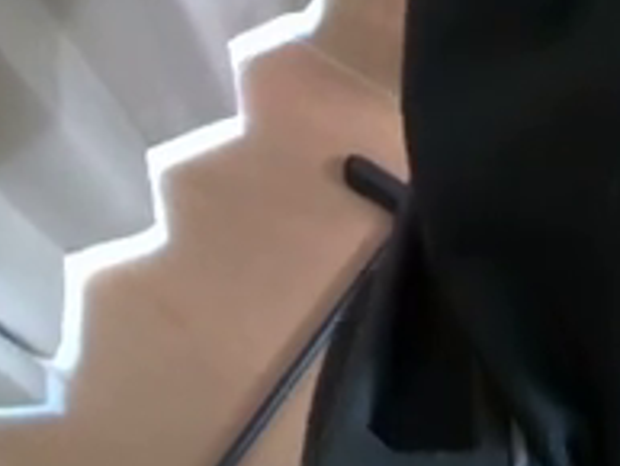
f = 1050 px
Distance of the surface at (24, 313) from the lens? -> 1.40 m
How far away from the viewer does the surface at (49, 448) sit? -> 1.42 m
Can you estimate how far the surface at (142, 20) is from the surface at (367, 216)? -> 0.40 m
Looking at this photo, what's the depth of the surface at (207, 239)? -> 1.50 m
